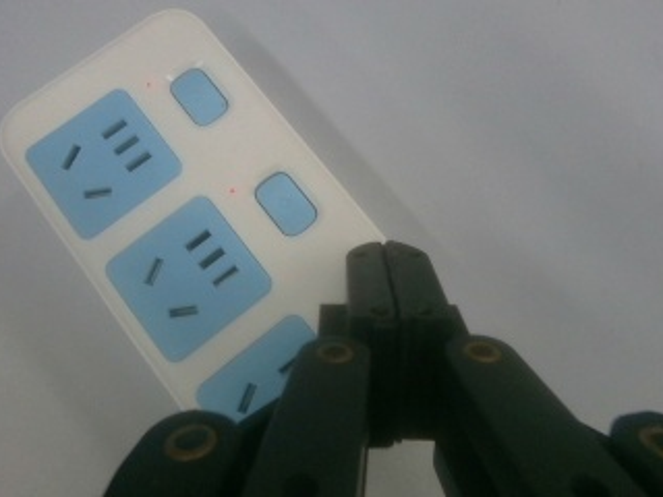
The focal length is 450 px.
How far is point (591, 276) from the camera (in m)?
0.15
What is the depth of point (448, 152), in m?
0.16
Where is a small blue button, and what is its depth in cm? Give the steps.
Position in the image: (280, 197)
Edges: (267, 181), (306, 229)
Size in pixels = sqrt((306 - 267)^2 + (229 - 181)^2) = 62 px
True size: about 1.8 cm
Distance from the camera = focal length * true size / size in pixels = 450 * 1.8 / 62 = 13.1 cm
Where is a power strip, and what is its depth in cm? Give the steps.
Position in the image: (208, 222)
Edges: (96, 287), (301, 139)
Size in pixels = sqrt((301 - 96)^2 + (287 - 139)^2) = 253 px
True size: about 6.9 cm
Distance from the camera = focal length * true size / size in pixels = 450 * 6.9 / 253 = 12.3 cm
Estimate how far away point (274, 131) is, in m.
0.13
